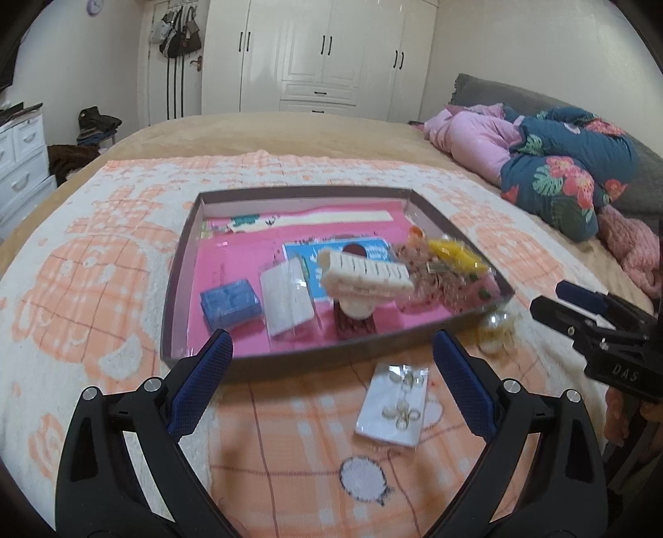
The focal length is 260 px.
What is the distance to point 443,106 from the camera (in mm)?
2105

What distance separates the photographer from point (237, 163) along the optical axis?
46.3 centimetres

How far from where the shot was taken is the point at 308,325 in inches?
7.10

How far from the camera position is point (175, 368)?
7.3 cm

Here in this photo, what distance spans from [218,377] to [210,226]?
237 millimetres

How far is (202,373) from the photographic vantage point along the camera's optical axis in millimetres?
76

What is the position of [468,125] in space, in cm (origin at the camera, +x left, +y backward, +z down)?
(-50.4, -73.7, -50.8)

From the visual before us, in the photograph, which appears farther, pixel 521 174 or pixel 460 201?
pixel 521 174

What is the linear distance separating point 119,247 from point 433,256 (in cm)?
35.8

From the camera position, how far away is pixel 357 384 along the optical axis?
0.163m

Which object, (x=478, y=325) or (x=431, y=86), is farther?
(x=431, y=86)

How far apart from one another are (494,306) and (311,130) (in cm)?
89.5

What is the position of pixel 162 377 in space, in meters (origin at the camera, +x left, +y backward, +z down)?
(0.119, -0.138, 0.080)

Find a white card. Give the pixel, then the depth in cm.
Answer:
[394,404], 14.1 cm

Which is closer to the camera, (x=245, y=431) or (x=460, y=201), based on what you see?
(x=245, y=431)

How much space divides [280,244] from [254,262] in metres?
0.040

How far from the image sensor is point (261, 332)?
0.185 meters

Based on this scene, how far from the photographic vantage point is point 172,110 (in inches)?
85.97
